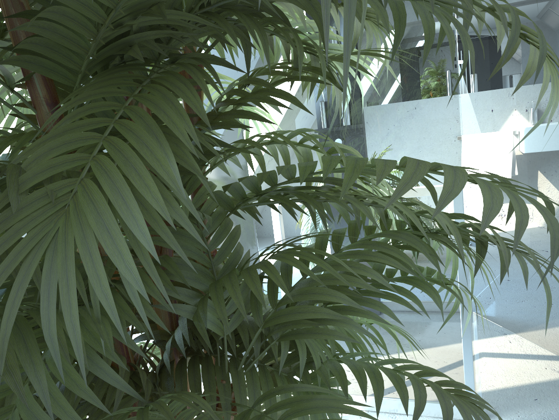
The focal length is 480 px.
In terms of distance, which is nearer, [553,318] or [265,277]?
[265,277]

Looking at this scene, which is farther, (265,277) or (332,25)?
(332,25)

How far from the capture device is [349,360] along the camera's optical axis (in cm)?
57

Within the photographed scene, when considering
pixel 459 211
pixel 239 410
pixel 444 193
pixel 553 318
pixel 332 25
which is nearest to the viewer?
pixel 444 193

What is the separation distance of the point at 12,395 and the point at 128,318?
7.2 inches

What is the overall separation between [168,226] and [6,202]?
0.76 ft

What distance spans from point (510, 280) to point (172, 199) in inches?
89.3

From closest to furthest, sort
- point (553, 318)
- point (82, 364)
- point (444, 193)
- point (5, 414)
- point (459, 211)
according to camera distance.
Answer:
1. point (82, 364)
2. point (444, 193)
3. point (5, 414)
4. point (459, 211)
5. point (553, 318)

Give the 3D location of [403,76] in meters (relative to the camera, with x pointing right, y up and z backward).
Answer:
(0.40, 0.44, -1.58)

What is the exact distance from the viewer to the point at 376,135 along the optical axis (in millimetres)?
1646

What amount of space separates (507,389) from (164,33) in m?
1.93

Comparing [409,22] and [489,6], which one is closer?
[489,6]

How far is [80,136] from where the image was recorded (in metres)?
0.36

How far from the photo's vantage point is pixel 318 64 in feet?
1.95

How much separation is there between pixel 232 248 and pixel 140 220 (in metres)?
0.26

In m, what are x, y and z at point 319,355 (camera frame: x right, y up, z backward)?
(0.05, -0.17, -0.58)

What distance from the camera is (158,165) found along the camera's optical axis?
0.35m

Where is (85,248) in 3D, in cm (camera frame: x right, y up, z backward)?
(-12, -2, -30)

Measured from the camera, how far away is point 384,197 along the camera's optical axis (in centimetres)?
59

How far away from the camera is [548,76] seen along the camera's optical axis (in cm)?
58

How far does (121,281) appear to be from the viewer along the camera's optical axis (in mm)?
491

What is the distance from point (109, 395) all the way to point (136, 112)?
314 mm

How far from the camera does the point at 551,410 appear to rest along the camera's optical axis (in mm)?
1717
